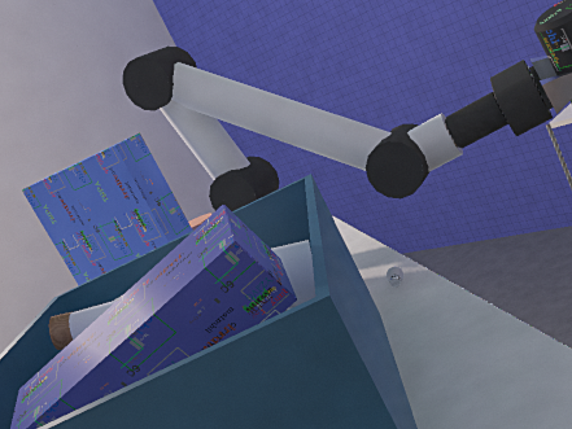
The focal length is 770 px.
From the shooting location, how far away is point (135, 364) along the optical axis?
1.731ft

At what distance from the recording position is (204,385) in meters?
0.420

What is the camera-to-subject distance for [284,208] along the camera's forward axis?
0.799 meters

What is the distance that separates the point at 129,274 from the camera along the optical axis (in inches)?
32.09

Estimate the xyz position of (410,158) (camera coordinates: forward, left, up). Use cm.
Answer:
(91.4, -14.9, 6.6)

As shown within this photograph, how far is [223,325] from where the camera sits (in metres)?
0.529

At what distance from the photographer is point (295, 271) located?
648mm

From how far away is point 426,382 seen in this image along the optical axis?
25.02 inches

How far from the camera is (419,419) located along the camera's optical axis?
0.587m

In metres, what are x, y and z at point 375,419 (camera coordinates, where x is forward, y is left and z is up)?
(0.423, -0.050, -0.114)

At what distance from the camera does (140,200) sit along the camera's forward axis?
1087 mm

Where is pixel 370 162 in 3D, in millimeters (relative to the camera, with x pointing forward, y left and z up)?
(936, -103, 63)
